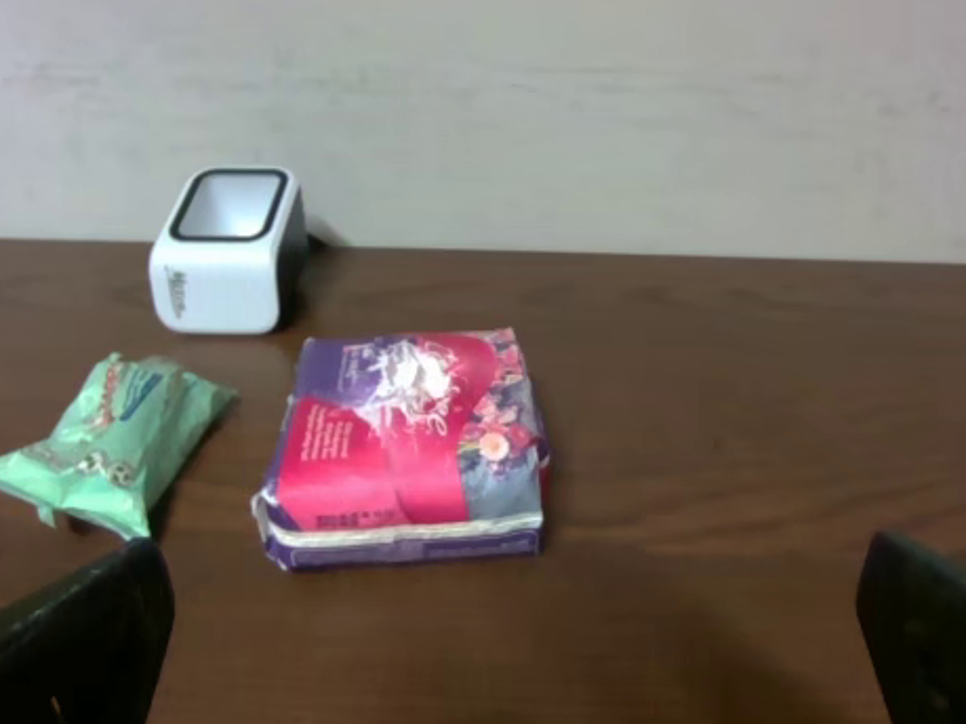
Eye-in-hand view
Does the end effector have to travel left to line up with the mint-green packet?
Yes.

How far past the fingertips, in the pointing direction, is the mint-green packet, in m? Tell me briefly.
Approx. 0.186 m.

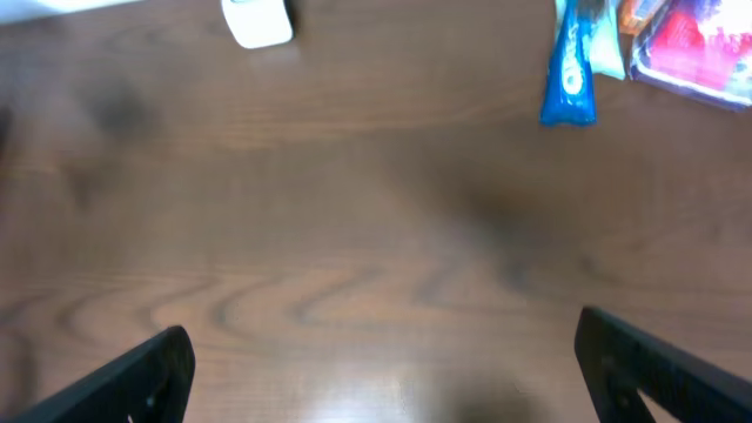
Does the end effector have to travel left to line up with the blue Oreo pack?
No.

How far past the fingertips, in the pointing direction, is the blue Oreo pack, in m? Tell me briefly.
Approx. 0.376 m.

